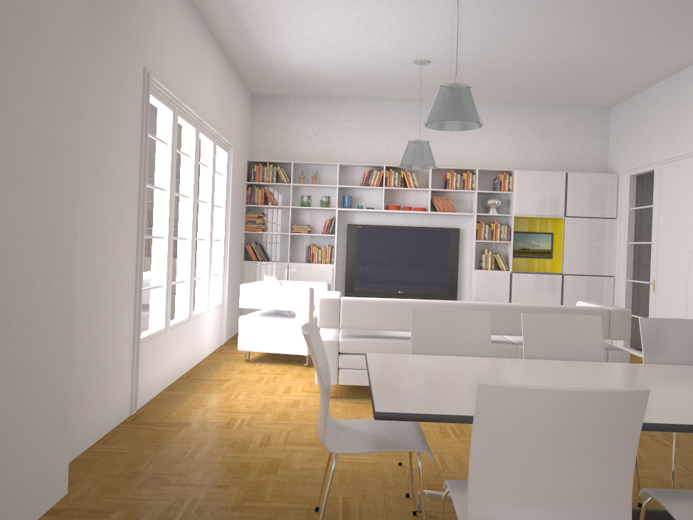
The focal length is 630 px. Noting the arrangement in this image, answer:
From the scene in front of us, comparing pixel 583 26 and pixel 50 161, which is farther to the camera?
pixel 583 26

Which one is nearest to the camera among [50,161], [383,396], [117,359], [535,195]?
[383,396]

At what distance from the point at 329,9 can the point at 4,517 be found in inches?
192

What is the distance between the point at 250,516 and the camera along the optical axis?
299 cm

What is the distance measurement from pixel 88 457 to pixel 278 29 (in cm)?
457

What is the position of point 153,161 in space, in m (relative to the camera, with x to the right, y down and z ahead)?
(-1.54, -0.79, 5.00)

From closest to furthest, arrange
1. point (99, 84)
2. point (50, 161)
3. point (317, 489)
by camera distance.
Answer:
point (50, 161), point (317, 489), point (99, 84)

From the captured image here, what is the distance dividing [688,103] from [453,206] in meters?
3.22

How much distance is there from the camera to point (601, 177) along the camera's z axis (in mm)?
9044

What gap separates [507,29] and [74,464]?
5.36 m

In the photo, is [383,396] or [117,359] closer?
[383,396]

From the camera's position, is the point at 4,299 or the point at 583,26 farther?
the point at 583,26

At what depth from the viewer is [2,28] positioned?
2387 mm

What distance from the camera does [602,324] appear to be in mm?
5278

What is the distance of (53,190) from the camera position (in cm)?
286

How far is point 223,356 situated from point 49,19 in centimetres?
482

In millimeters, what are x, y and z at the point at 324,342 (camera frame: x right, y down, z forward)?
(-188, 690, 5296)

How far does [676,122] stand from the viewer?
24.5 ft

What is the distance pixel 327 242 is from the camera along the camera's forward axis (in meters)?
9.38

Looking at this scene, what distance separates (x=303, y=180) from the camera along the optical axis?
30.7 ft

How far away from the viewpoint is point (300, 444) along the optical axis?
4091 millimetres

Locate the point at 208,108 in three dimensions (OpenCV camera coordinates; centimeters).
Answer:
(-145, -160, 662)

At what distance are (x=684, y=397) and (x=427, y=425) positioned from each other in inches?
89.7
